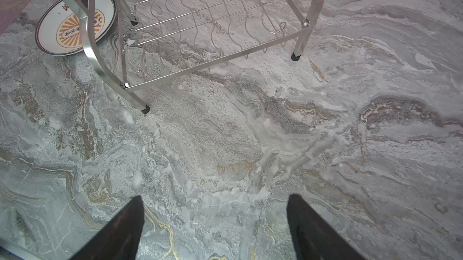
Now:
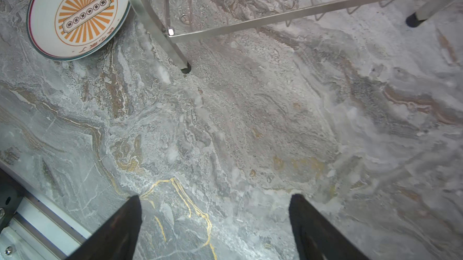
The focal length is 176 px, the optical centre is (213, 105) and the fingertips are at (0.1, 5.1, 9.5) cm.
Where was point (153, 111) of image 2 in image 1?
[120, 148]
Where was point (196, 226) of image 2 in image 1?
[160, 237]
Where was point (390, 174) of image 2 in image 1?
[297, 161]
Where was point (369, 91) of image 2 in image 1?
[276, 105]
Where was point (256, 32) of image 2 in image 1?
[196, 76]
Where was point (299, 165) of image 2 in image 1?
[236, 167]
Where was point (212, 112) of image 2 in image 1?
[168, 139]
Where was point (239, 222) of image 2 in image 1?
[195, 225]
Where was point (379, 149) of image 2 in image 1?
[288, 145]
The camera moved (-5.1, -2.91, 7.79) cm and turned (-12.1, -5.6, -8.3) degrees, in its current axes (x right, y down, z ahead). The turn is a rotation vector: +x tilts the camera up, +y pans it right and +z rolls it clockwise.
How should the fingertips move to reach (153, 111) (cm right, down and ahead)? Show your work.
In image 1: (120, 148)
Lens distortion: small, but non-square pixels can throw off triangulation
Depth by eye ≈ 26.2 cm
Right of the camera = (x − centre x) × depth ÷ focal length = (153 − 213) × 26.2 ÷ 176 = -8.9 cm
Down from the camera = (y − centre y) × depth ÷ focal length = (111 − 105) × 26.2 ÷ 176 = 0.9 cm
Offset = (right, down, depth) − fingertips = (-8.9, 0.9, 26.2) − (0.1, 5.1, 9.5) = (-9.0, -4.2, 16.7) cm
Would the fingertips close on that exact spot? no
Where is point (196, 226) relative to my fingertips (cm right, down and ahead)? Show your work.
In image 1: (160, 237)
Lens distortion: small
Corrected for the turn = (160, 237) rotated by (12.1, 5.6, 8.3) degrees = (170, 178)
Parallax in y = 178 − 226 = -48 px
Pixels from centre = 178 − 105 = 73 px
Depth = (focal length × move down − pixels from centre × move ahead) ÷ parallax = (176 × (-2.91) − 73 × 7.79) ÷ (-48) = (-512.16 − 568.67) ÷ (-48) = -1080.83 ÷ (-48) = 22.5 cm
Right of the camera ≈ -2.1 cm
Down from the camera ≈ 14.5 cm
Offset = (right, down, depth) − fingertips = (-2.1, 14.5, 22.5) − (0.1, 5.1, 9.5) = (-2.2, 9.4, 13.0) cm
Would the fingertips close on that exact spot? no
